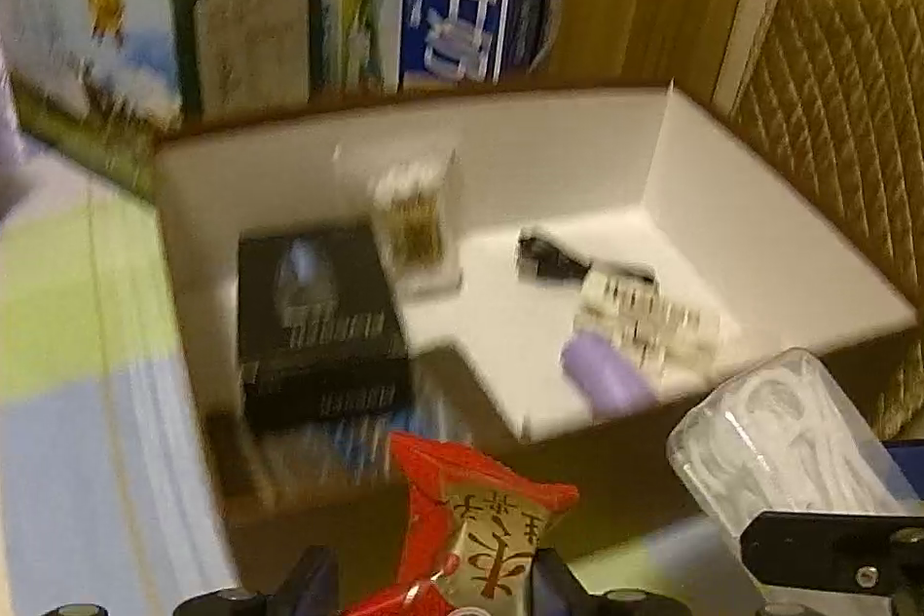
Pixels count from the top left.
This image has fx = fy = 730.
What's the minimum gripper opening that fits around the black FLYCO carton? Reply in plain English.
The width of the black FLYCO carton is 76 mm.
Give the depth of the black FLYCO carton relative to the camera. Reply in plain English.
The picture puts the black FLYCO carton at a depth of 331 mm.
